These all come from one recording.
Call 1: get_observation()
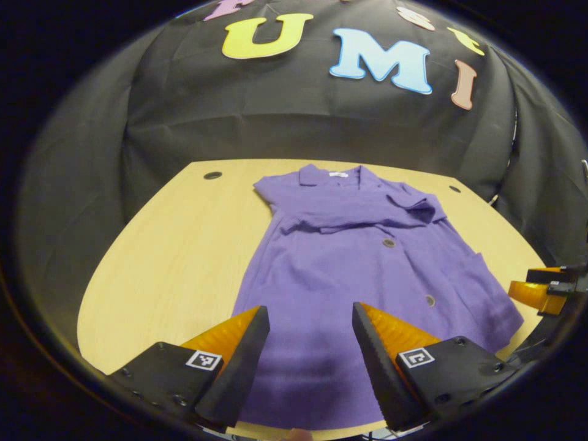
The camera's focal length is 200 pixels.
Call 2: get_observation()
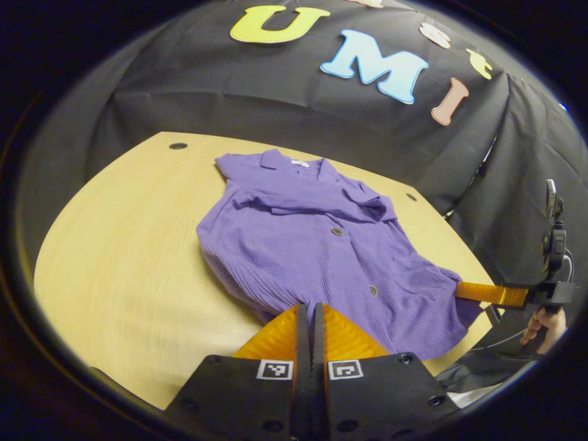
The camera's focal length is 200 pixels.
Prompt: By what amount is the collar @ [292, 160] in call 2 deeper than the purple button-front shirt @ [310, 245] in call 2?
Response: 0.267 meters farther.

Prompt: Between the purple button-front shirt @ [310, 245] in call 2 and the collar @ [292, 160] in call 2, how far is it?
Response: Best guess: 0.370 meters.

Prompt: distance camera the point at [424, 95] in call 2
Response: Approximately 0.488 meters.

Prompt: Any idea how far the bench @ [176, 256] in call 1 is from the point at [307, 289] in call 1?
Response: The distance is about 0.230 meters.

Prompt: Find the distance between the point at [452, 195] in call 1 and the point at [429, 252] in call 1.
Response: Best guess: 0.437 meters.

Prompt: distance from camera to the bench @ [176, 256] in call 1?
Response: Around 0.290 meters.

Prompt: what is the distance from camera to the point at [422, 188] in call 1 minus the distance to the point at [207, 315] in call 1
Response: 0.337 meters more distance.

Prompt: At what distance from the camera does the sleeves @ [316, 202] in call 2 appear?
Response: I'd say 0.387 meters.

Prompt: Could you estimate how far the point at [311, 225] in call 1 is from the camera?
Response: Close to 0.331 meters.

